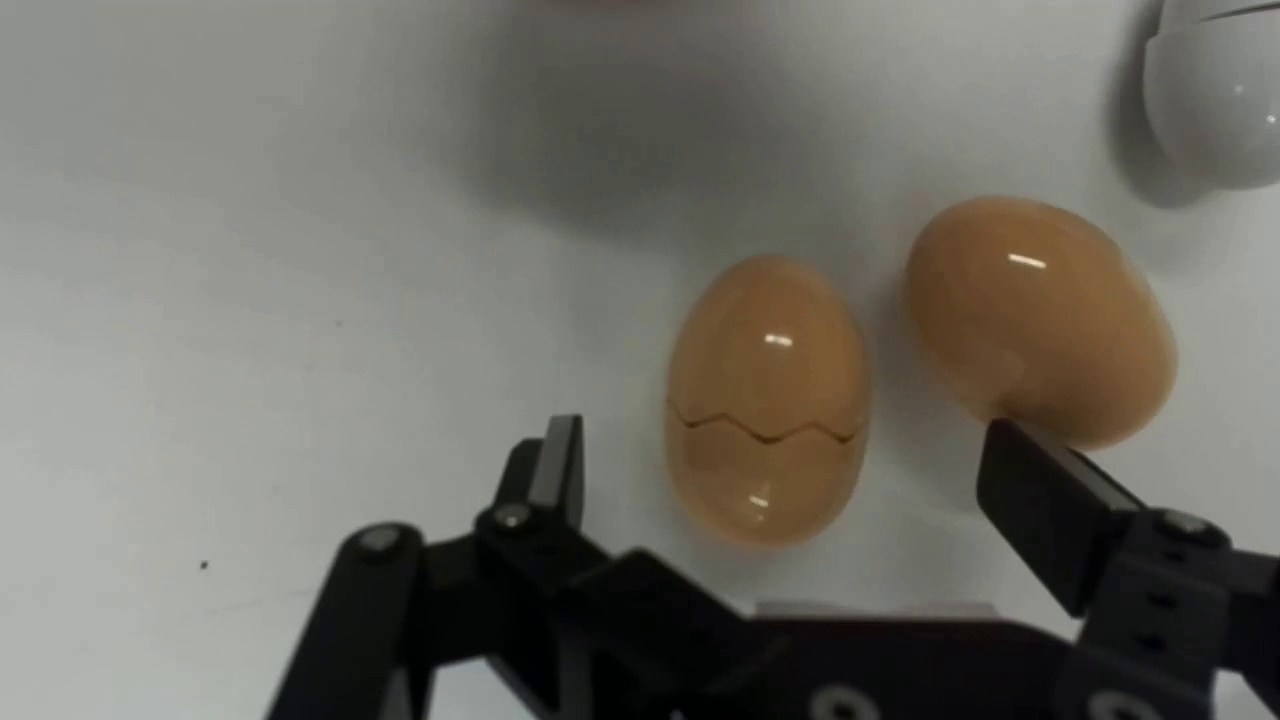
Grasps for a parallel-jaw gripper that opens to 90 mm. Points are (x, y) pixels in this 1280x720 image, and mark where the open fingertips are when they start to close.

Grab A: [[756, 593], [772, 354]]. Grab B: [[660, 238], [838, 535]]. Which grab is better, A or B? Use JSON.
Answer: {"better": "B", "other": "finger_hits_object"}

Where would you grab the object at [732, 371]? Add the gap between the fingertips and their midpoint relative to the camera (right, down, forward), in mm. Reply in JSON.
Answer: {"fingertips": [[615, 378], [887, 398]], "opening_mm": 64, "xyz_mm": [26, 7, 172]}

